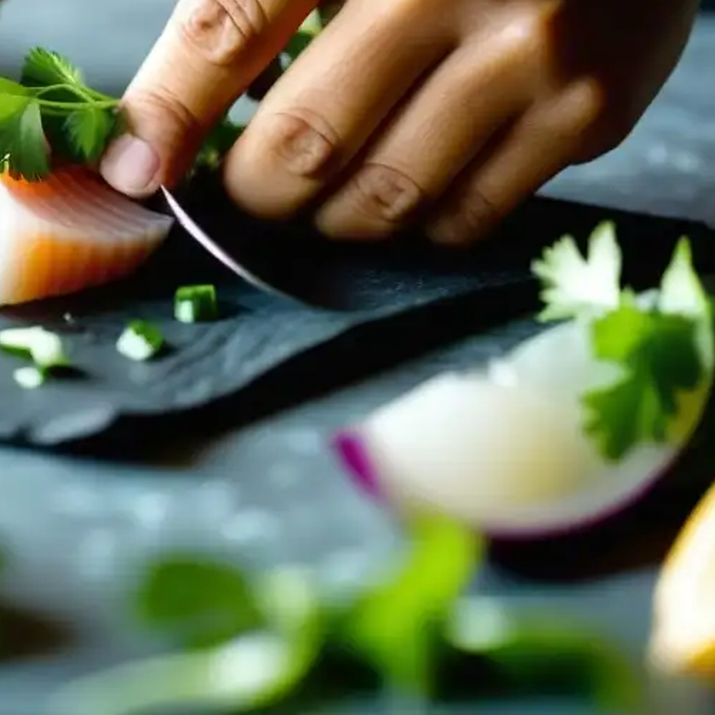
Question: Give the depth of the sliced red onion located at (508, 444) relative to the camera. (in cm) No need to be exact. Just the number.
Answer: 55

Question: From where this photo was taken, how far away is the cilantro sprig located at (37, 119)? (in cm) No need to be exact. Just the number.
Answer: 64

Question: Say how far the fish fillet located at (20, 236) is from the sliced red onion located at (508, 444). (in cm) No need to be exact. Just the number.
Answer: 13

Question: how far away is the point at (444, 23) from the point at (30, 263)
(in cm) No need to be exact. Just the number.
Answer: 10

